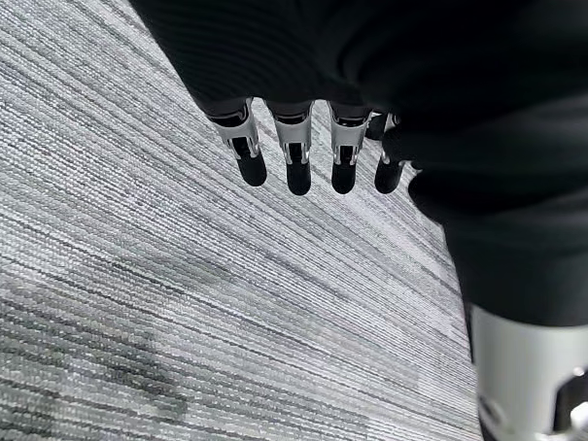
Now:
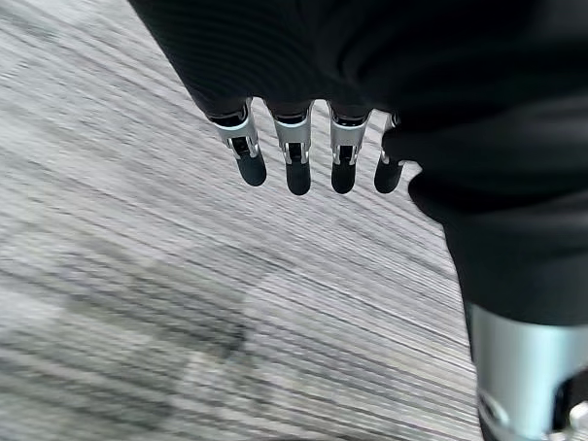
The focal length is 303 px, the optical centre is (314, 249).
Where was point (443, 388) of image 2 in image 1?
[276, 391]
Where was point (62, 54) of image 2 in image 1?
out of view
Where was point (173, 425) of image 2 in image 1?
out of view
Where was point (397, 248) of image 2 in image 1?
[254, 245]
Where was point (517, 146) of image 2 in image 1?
on the gripper
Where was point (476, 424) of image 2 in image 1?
[306, 428]
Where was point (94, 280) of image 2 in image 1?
out of view
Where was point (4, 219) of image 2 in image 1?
out of view
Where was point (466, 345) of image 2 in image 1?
[311, 348]
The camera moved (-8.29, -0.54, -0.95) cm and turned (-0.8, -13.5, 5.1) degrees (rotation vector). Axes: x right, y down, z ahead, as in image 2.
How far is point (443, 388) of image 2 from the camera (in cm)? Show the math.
Match in image 1: (276, 391)
Lens distortion: small
Without the rotation = (276, 391) rotated by (0.8, 13.5, -5.1) degrees = (360, 386)
Shift in x = 360 - 443 = -83 px
Pixels from centre = 360 - 314 = 46 px
Depth = (focal length · move right - pixels from centre · move ahead) / shift = (303 · (-8.29) - 46 · (-0.95)) / (-83) = (-2511.87 - (-43.7)) / (-83) = -2468.17 / (-83) = 29.7 cm
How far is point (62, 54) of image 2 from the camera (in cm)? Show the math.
Match in image 1: out of view, so can't triangulate
Depth ≈ 25.9 cm
